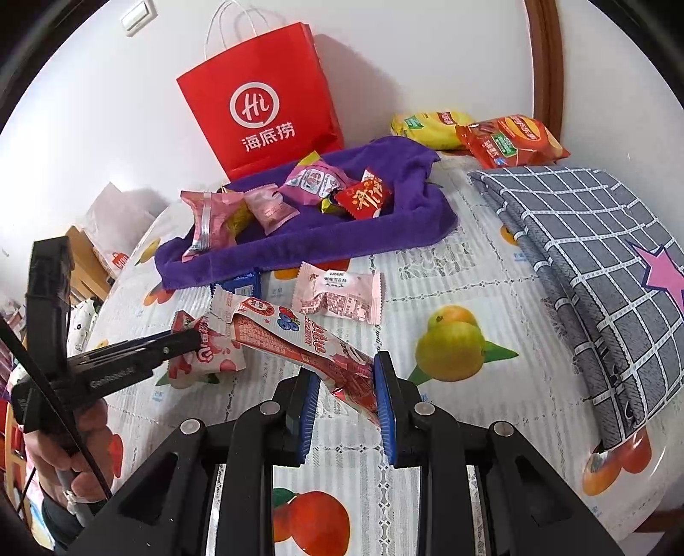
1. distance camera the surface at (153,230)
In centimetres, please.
49.3 cm
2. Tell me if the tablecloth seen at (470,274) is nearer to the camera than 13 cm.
Nope
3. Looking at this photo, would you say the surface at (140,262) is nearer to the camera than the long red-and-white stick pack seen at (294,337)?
Nope
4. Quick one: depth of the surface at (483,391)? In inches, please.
6.0 in
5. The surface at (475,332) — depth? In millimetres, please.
182 mm
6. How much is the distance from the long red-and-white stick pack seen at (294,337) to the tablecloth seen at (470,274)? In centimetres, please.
17.8 cm
